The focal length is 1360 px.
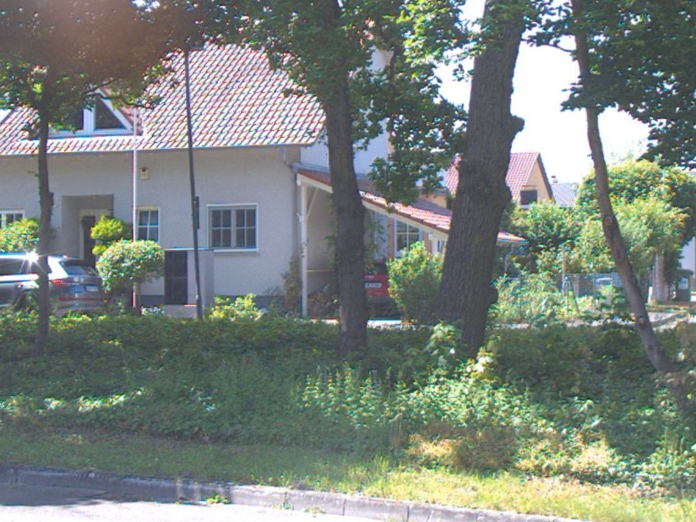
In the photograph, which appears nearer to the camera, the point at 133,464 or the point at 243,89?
the point at 133,464

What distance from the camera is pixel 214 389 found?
13767mm

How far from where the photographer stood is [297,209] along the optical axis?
3476 cm

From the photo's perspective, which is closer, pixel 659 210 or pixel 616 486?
pixel 616 486

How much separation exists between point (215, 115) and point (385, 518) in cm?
2823

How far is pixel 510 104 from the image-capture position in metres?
15.6

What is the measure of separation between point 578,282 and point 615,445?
90.4ft

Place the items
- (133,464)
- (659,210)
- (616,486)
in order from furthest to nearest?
(659,210), (133,464), (616,486)

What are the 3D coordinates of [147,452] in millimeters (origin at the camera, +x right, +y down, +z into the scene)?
(-1682, 1525, 11403)

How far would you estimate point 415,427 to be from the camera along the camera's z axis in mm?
10467

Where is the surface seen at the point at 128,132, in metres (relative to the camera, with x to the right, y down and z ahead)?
(-5.90, -3.31, 36.67)

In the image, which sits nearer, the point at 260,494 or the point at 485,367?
the point at 260,494

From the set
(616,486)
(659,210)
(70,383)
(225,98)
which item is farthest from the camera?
(659,210)

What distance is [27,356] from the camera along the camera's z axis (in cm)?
1848

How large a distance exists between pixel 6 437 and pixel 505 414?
4828mm

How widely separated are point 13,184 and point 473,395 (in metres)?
27.9

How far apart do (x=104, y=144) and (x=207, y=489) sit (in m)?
27.7

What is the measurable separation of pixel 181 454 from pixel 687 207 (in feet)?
123

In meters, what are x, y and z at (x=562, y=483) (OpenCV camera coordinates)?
(1.43, 1.42, 9.13)

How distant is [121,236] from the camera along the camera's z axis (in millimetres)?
35749

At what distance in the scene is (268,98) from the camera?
3642 cm

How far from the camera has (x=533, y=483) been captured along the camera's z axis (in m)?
9.15

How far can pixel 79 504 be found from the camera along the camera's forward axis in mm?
9371
